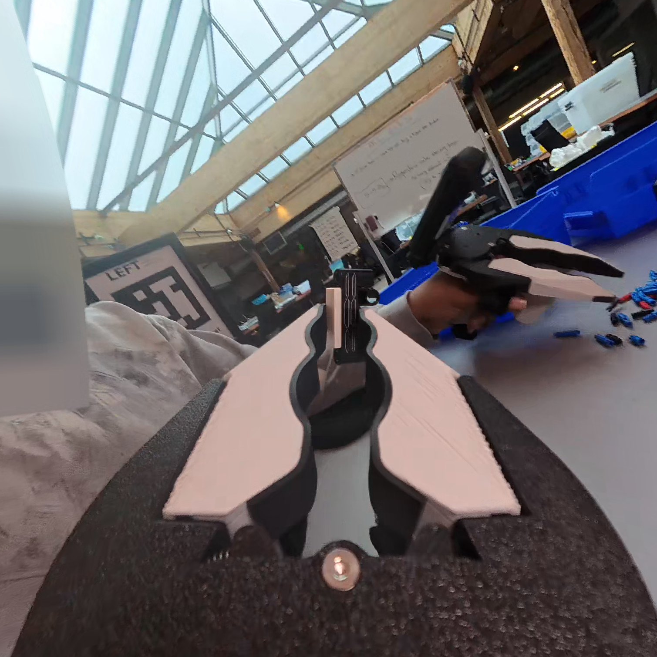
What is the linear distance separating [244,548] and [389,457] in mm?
32

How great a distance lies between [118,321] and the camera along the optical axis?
0.412m

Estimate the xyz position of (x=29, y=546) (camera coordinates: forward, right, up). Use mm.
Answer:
(225, -187, -137)

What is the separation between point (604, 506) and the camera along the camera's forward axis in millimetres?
169

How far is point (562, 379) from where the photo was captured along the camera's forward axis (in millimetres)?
280

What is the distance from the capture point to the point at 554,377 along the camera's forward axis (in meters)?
0.289

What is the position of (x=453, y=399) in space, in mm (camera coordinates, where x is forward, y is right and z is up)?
(86, 32, -18)

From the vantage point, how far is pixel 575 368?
28.4cm

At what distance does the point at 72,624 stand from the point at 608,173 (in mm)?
649

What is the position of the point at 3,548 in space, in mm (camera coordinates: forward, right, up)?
(218, -196, -134)

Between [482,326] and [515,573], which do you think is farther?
[482,326]

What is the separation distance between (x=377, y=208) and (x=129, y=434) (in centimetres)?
245.0

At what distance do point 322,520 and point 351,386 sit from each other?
0.665 feet

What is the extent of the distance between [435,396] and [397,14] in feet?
19.549

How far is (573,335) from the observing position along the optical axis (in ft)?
1.075

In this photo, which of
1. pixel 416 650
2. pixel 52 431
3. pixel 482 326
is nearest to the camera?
pixel 416 650

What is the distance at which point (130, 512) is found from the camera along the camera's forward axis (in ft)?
0.208

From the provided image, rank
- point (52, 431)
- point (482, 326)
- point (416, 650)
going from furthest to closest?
point (482, 326)
point (52, 431)
point (416, 650)

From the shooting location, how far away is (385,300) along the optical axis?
609 mm

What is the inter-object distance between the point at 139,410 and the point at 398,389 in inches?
12.39

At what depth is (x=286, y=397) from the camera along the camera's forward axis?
0.088 m

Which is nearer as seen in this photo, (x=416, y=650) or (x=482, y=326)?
(x=416, y=650)
